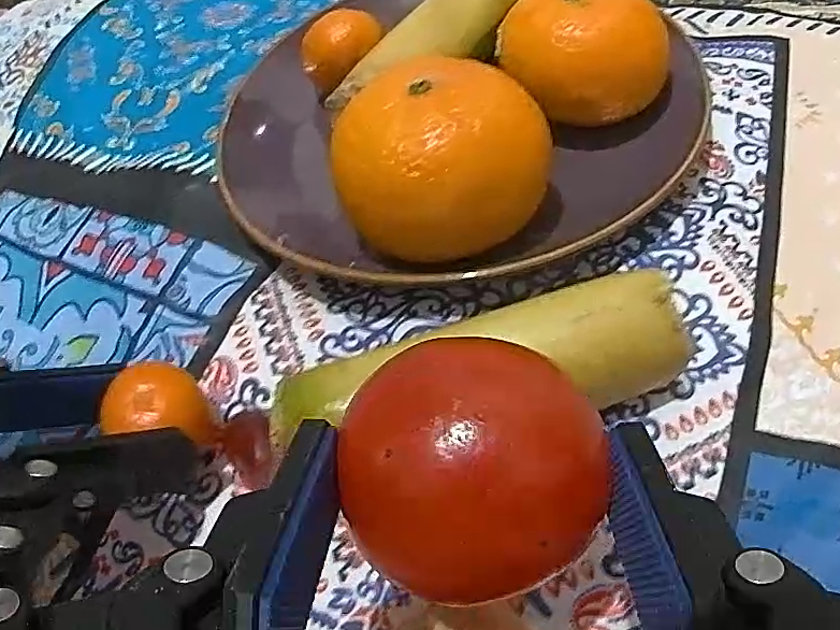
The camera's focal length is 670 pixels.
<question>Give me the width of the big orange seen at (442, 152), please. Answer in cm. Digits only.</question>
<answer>6.5</answer>
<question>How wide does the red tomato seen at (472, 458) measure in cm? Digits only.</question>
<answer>4.5</answer>
